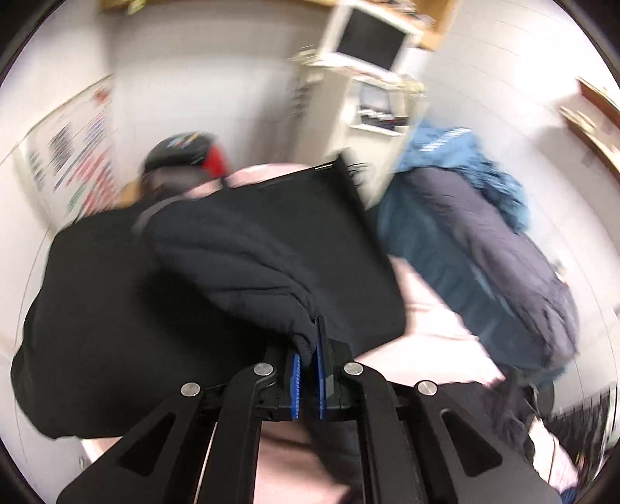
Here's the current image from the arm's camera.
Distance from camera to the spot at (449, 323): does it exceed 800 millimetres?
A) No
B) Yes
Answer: A) No
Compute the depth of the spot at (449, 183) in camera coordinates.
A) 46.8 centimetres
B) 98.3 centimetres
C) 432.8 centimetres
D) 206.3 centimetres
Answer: B) 98.3 centimetres
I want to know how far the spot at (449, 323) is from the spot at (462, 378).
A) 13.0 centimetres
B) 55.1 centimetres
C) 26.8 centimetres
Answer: A) 13.0 centimetres
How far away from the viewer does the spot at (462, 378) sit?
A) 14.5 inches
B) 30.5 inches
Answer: A) 14.5 inches
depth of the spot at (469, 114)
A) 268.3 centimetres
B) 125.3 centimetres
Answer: B) 125.3 centimetres
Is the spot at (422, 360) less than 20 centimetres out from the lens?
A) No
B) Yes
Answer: A) No
